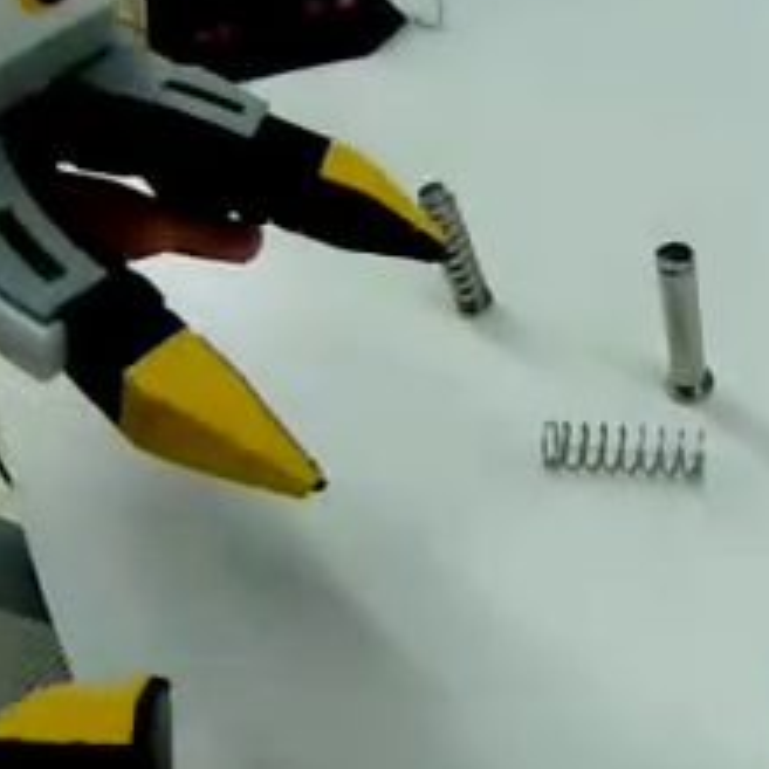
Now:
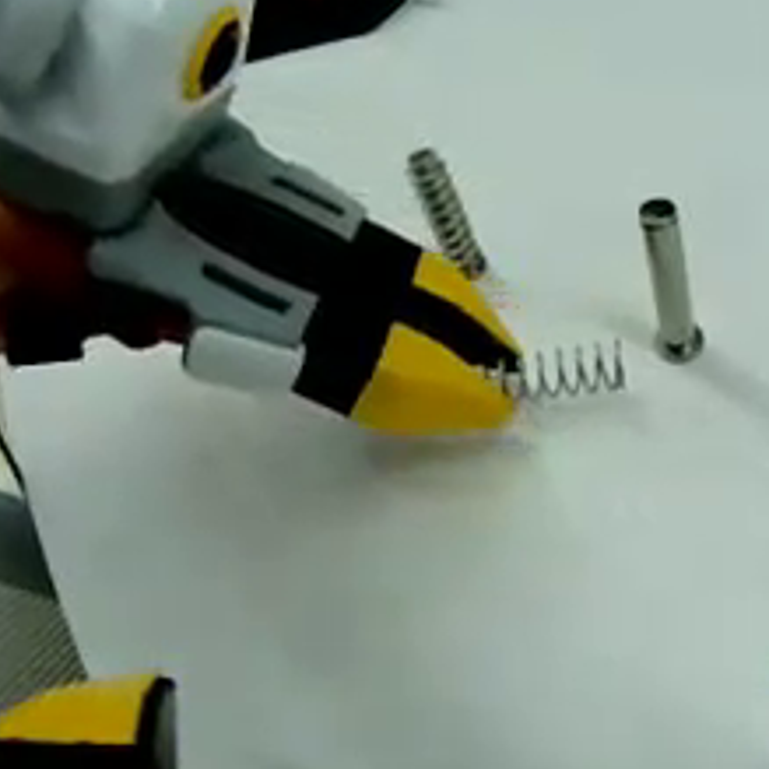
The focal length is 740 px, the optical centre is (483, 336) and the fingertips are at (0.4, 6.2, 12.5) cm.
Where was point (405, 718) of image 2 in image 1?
[408, 746]
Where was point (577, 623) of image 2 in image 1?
[585, 662]
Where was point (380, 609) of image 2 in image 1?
[383, 640]
